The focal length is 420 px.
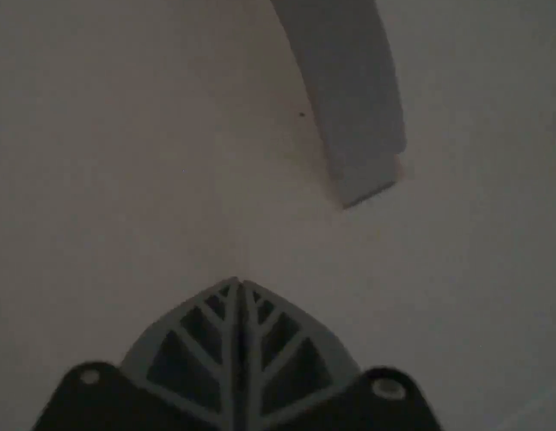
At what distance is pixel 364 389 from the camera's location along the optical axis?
81 millimetres

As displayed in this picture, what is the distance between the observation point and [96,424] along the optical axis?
0.226ft

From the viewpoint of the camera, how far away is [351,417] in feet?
0.243

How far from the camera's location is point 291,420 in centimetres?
7.4

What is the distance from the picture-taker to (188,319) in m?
0.105

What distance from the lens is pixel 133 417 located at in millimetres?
72
